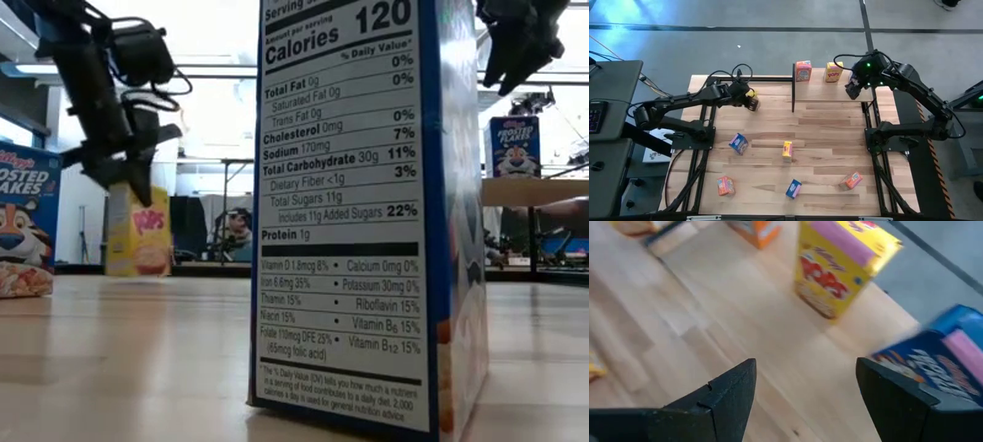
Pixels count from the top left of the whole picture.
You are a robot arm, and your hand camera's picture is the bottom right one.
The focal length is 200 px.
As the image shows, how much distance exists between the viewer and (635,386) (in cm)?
36.6

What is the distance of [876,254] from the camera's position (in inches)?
5.54

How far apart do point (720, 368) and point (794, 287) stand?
0.227m

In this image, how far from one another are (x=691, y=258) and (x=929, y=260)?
1767 millimetres

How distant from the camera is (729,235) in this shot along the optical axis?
29.1cm

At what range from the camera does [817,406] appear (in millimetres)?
230

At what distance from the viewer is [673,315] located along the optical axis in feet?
1.335

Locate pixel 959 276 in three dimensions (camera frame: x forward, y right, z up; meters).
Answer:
(1.470, 1.264, 0.411)

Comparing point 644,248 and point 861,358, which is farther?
point 644,248

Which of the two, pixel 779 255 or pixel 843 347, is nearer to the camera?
pixel 843 347

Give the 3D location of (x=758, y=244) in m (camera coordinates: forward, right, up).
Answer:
(0.275, -0.044, 0.121)

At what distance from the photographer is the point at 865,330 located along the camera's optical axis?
259 mm

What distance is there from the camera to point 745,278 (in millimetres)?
273

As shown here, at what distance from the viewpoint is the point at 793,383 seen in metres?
0.237

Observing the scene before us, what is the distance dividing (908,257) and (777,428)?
163.5cm

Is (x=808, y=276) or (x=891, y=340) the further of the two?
(x=891, y=340)

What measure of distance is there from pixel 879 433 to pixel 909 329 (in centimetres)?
21.9
